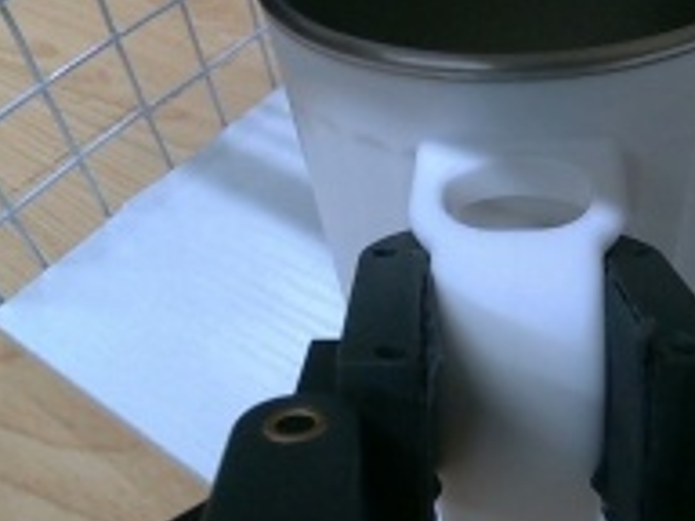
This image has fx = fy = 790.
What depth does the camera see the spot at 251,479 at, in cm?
6.3 centimetres, roughly.

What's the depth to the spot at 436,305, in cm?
8.5 centimetres from the camera.

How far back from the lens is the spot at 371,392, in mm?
It's 72 millimetres away.

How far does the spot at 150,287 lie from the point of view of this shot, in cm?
I'd estimate 23.0 centimetres.

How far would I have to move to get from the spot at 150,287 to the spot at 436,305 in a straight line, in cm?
Approximately 15.9 centimetres.

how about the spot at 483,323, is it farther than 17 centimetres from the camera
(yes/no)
No.

